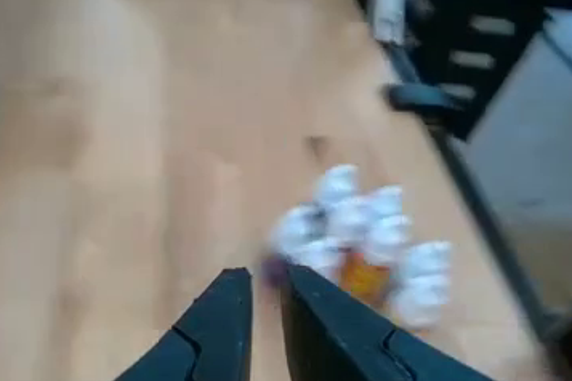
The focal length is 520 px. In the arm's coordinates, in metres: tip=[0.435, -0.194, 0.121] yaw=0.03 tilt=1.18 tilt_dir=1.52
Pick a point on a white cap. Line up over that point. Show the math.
White cap: pixel (350, 212)
Spot straight below the gripper: below the image
Error right in the image ≈ 0.066 m
Error up in the image ≈ 0.101 m
Image right, in the arm's axes = (cos(yaw), sin(yaw)) = (cos(0.03), sin(0.03)) = (1.000, 0.030)
Image up, in the arm's axes = (-sin(yaw), cos(yaw)) = (-0.030, 1.000)
Move = error right × image right + error up × image up = 0.066 × (1.000, 0.030) + 0.101 × (-0.030, 1.000) = (0.063, 0.103) m
Target = tip + move = (0.435, -0.194) + (0.063, 0.103) = (0.498, -0.091) m
Distance to move = √(0.063² + 0.103²) = 0.121 m
Lined up before moving (within 0.02 m)? 0.121 ≥ 0.02, so no
